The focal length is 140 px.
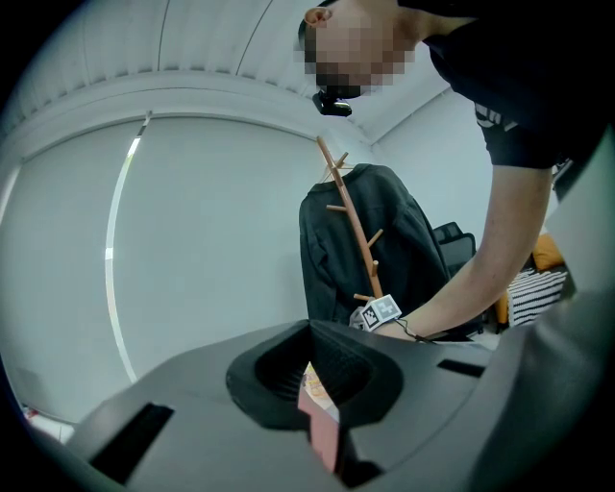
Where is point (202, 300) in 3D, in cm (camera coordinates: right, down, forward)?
(-54.2, 28.3, 62.0)

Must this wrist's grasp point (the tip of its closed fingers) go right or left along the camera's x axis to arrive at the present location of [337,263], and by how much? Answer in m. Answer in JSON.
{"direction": "right", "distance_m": 0.117}

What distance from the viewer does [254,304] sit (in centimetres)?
75.8

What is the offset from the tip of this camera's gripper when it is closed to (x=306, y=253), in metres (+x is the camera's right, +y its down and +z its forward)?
(-0.017, -0.018, 0.523)

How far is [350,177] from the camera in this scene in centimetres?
61.4

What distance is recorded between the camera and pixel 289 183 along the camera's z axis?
1.182 metres

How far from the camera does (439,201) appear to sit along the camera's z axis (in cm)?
152.3

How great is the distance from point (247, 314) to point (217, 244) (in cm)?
42.9

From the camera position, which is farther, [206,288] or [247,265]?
[247,265]

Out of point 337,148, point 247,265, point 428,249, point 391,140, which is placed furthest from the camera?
point 391,140

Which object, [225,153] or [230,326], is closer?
[230,326]

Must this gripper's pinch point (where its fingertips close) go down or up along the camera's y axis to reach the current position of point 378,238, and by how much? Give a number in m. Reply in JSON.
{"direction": "up", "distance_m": 0.080}

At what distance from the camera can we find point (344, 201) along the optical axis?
1.960 ft

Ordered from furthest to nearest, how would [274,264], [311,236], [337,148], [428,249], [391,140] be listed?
[391,140] > [337,148] > [274,264] > [311,236] > [428,249]

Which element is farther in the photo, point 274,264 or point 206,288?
point 274,264

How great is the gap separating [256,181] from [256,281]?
0.731 meters

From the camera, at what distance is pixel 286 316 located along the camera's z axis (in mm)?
834

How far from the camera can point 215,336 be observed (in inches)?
23.46

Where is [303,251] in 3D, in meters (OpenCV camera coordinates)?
(-0.022, 0.027, 0.649)

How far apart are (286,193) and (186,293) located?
96.6 centimetres

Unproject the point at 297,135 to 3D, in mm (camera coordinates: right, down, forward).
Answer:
(-127, -1308, 1487)

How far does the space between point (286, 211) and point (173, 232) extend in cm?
75.4

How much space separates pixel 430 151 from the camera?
146.3cm

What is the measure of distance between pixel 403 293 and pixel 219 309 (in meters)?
0.875

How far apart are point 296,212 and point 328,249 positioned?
598 millimetres

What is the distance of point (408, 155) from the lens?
5.610 feet

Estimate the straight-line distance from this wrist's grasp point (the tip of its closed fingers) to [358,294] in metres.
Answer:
0.530
